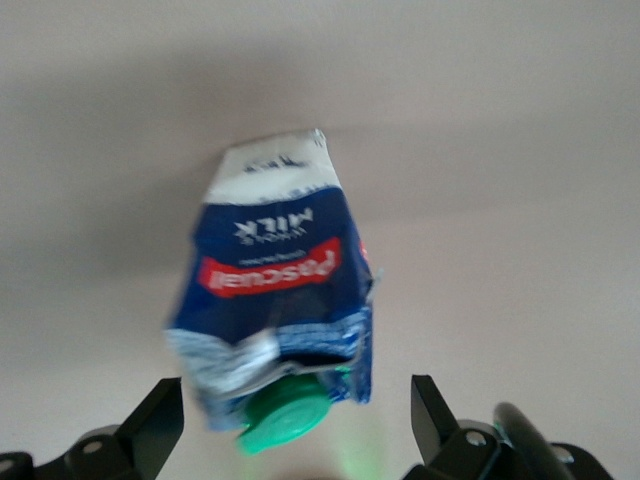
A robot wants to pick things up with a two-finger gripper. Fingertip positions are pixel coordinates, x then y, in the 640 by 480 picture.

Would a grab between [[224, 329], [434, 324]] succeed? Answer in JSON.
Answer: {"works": false, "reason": "finger_hits_object"}

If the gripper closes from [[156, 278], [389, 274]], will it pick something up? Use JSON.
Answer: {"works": true}

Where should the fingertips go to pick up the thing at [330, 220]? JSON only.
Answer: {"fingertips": [[174, 357], [394, 361]]}

